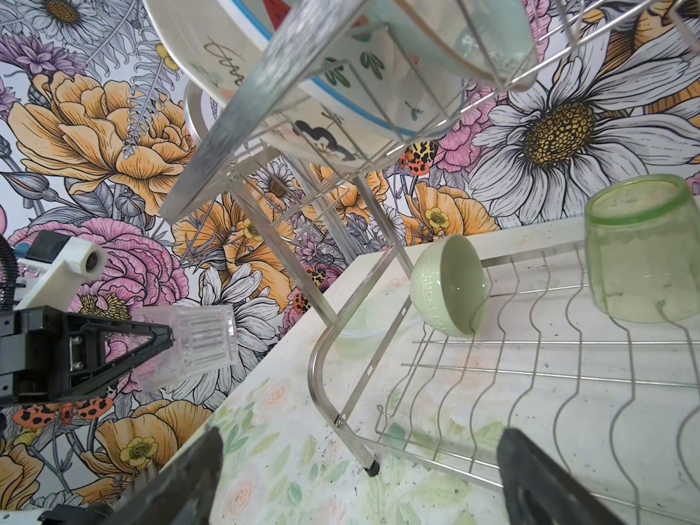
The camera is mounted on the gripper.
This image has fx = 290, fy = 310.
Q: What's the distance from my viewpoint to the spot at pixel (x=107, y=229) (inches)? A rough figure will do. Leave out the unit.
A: 26
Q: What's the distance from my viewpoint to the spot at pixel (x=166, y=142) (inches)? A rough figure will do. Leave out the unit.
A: 29
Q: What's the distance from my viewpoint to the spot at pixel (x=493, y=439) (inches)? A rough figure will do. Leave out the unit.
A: 11
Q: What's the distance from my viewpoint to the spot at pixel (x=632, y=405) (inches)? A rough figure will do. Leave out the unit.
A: 9
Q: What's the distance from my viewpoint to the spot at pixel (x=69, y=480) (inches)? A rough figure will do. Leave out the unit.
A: 23
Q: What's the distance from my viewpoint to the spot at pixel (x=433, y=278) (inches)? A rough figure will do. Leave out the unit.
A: 12
